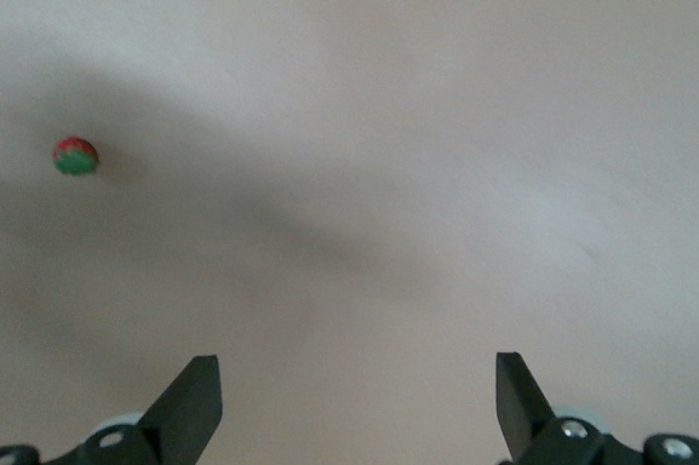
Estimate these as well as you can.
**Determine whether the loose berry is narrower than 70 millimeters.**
Yes

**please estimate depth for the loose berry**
Approximately 406 millimeters

